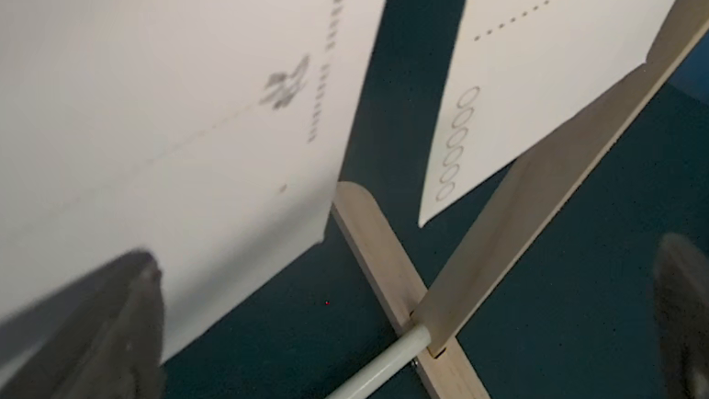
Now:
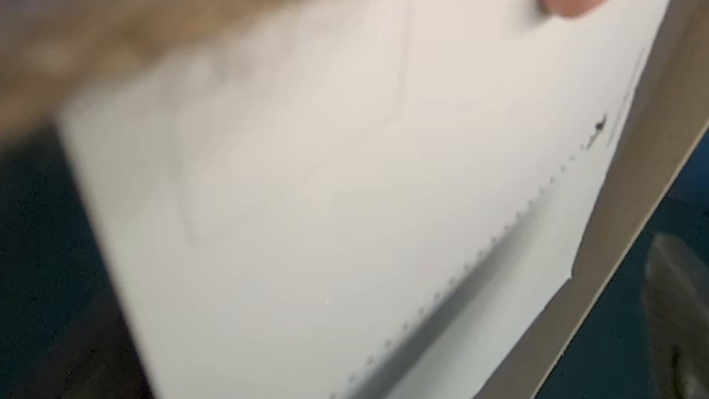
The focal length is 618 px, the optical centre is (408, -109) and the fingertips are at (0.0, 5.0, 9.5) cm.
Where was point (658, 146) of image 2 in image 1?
out of view
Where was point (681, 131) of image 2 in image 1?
out of view
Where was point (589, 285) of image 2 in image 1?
[649, 82]
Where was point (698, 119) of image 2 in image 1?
out of view
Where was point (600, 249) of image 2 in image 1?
[669, 42]
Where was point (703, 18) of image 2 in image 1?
out of view
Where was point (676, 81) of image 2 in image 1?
out of view
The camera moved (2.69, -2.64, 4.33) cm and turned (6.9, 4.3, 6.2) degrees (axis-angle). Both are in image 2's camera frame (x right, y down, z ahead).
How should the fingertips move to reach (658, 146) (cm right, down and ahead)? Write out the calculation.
Same point in image 1: out of view, so can't triangulate
Depth ~ 16.7 cm
Right of the camera ~ 6.8 cm
Down from the camera ~ 6.4 cm
From the fingertips = (right, down, depth) - fingertips = (6.8, 6.4, 16.7) - (0.0, 5.0, 9.5) = (6.8, 1.4, 7.2) cm
Between the fingers? no
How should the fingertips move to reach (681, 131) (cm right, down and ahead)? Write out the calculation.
Same point in image 1: out of view, so can't triangulate
Depth ~ 16.1 cm
Right of the camera ~ 7.1 cm
Down from the camera ~ 5.8 cm
From the fingertips = (right, down, depth) - fingertips = (7.1, 5.8, 16.1) - (0.0, 5.0, 9.5) = (7.1, 0.8, 6.6) cm
Between the fingers? no
